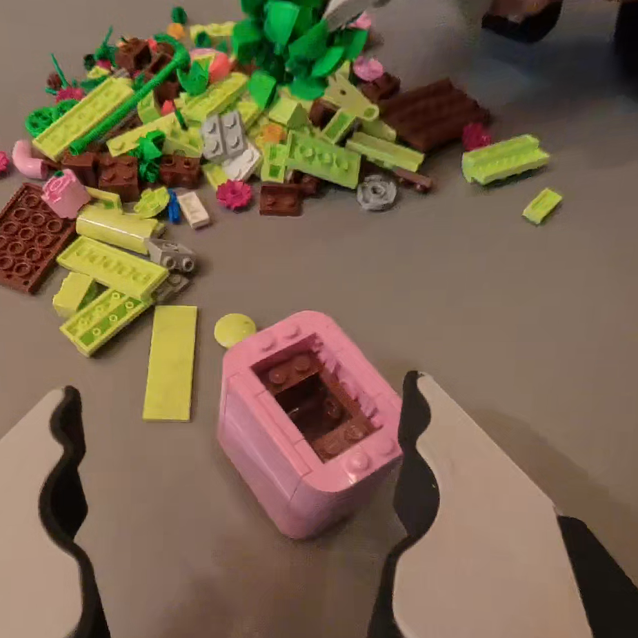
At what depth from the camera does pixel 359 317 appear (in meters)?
0.22

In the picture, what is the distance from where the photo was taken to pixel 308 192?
9.96 inches

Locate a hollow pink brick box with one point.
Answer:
(307, 424)

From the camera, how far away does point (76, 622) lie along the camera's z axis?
0.202ft

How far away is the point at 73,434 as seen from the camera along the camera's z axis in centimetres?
10.3

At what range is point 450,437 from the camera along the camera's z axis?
0.364 ft

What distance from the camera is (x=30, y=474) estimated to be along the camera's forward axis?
0.293 ft
